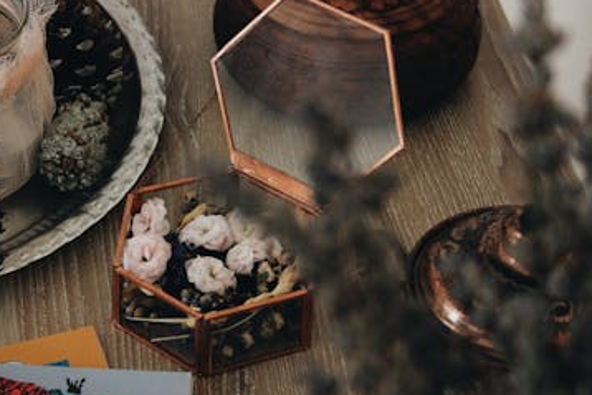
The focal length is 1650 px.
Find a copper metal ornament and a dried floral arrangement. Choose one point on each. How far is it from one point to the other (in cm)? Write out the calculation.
Copper metal ornament: pixel (490, 263), depth ≈ 69.2 cm
Dried floral arrangement: pixel (205, 281), depth ≈ 70.4 cm
Difference across the image ≈ 11.9 cm
Depth difference = 70.4 - 69.2 = 1.2 cm
Distance = √(difference across the image² + depth difference²) = √(11.9² + 1.2²) = 12.0 cm
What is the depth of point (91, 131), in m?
0.775
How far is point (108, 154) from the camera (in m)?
0.795
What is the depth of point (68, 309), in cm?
75.1
